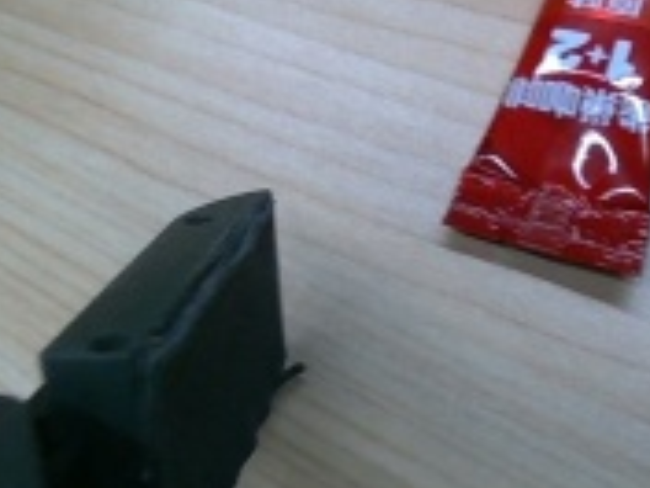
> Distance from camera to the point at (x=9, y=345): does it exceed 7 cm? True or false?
True.
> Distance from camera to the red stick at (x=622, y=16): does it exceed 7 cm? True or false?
True.
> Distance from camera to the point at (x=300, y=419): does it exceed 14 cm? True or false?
False.
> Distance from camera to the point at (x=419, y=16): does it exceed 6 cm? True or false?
True.
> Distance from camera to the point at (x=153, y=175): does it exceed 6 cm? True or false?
True.
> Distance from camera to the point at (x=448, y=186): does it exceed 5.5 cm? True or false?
True.
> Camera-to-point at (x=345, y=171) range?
12.0 cm.
